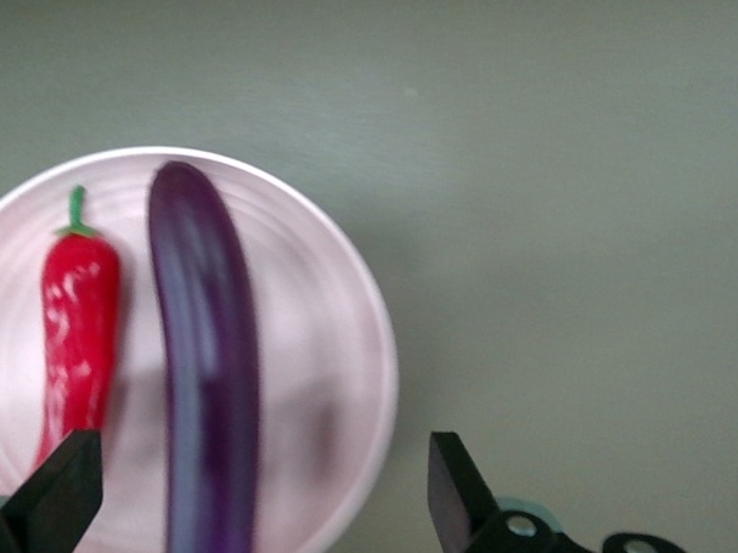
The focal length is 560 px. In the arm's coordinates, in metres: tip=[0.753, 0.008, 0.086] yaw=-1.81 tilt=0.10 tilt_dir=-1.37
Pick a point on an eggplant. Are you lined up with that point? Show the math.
Eggplant: at (209, 354)
Where the gripper would land: (264, 384)
Error right in the image ≈ -0.019 m
Error up in the image ≈ 0.016 m
Image right, in the arm's axes = (cos(yaw), sin(yaw)) = (cos(-1.81), sin(-1.81)) = (-0.237, -0.972)
Image up, in the arm's axes = (-sin(yaw), cos(yaw)) = (0.972, -0.237)
Move = error right × image right + error up × image up = -0.019 × (-0.237, -0.972) + 0.016 × (0.972, -0.237) = (0.020, 0.015) m
New position = tip + move = (0.753, 0.008) + (0.020, 0.015) = (0.773, 0.023) m
Distance to move = √(0.020² + 0.015²) = 0.025 m
Lined up (within 0.02 m)? 0.025 ≥ 0.02, so no
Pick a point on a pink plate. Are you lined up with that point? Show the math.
Pink plate: at (326, 354)
Where the gripper would land: (264, 384)
Error right in the image ≈ 0.029 m
Error up in the image ≈ 0.002 m
Image right, in the arm's axes = (cos(yaw), sin(yaw)) = (cos(-1.81), sin(-1.81)) = (-0.237, -0.972)
Image up, in the arm's axes = (-sin(yaw), cos(yaw)) = (0.972, -0.237)
Move = error right × image right + error up × image up = 0.029 × (-0.237, -0.972) + 0.002 × (0.972, -0.237) = (-0.005, -0.029) m
New position = tip + move = (0.753, 0.008) + (-0.005, -0.029) = (0.748, -0.021) m
Distance to move = √((-0.005)² + (-0.029)²) = 0.029 m
Lined up (within 0.02 m)? 0.029 ≥ 0.02, so no
